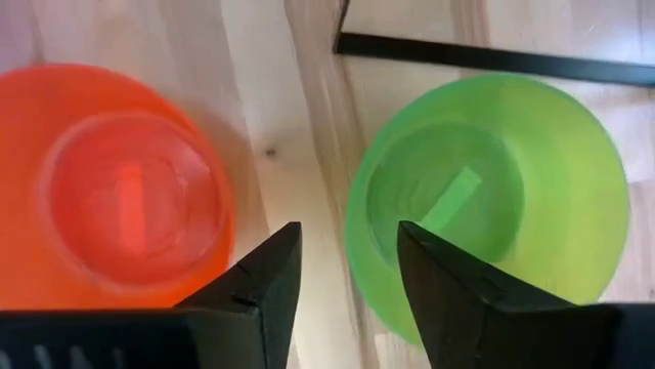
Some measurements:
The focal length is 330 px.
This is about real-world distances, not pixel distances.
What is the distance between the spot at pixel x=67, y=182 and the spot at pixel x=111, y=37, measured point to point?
Just about 0.076 metres.
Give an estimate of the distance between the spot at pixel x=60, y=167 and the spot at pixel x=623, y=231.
The distance is about 0.293 metres.
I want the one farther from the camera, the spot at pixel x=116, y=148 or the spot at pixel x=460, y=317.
The spot at pixel x=116, y=148 is more distant.
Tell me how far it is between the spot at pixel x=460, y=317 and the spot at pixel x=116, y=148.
That's roughly 0.172 metres.
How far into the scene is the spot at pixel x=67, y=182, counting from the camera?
Around 0.167 metres.
